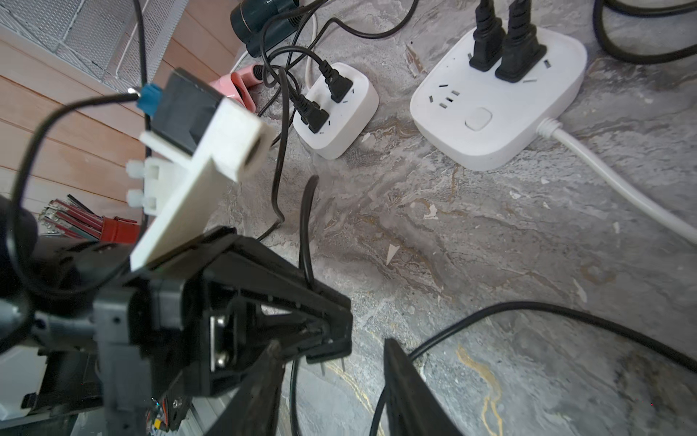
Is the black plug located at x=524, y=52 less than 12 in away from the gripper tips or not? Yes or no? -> yes
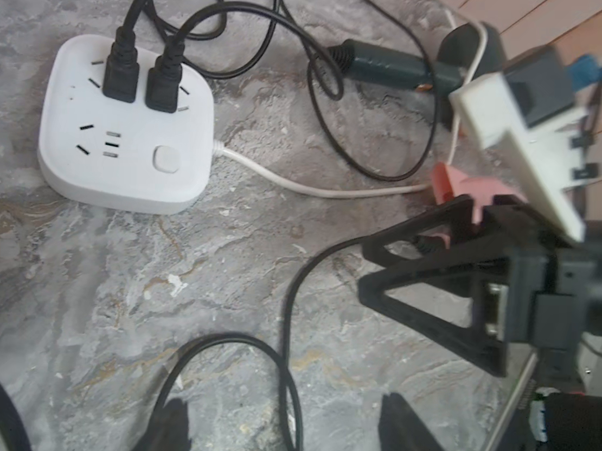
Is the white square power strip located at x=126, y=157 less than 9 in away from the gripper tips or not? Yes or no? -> yes
